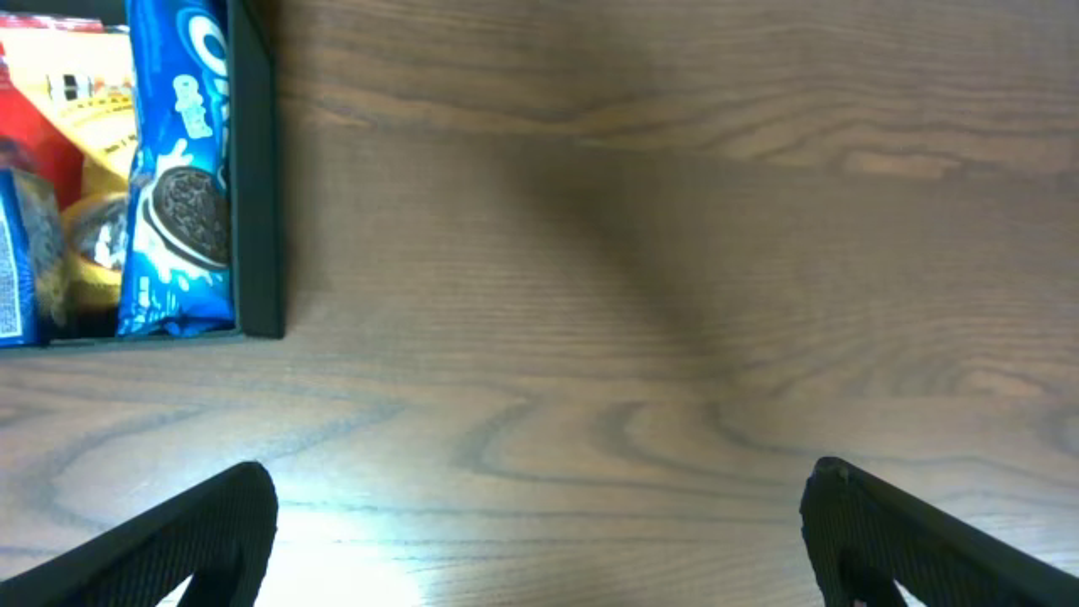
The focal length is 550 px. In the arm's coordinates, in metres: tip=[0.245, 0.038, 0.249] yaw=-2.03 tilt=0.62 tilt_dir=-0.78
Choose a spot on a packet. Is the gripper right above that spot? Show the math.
Packet: pixel (177, 277)
Spot straight below the gripper: (445, 416)
Offset right in the image: about -0.122 m
Offset up in the image: about 0.064 m
Image right, in the arm's axes = (cos(yaw), sin(yaw)) = (cos(-2.03), sin(-2.03)) = (-0.443, -0.896)
Image up, in the arm's axes = (-sin(yaw), cos(yaw)) = (0.896, -0.443)
Move = offset right * image right + offset up * image up = -0.122 * (-0.443, -0.896) + 0.064 * (0.896, -0.443) = (0.111, 0.081) m
Goal = tip + move = (0.245, 0.038) + (0.111, 0.081) = (0.356, 0.119) m
Length of the move = sqrt(0.111^2 + 0.081^2) = 0.137 m
Lined up (within 0.02 m)? 0.137 >= 0.02, so no
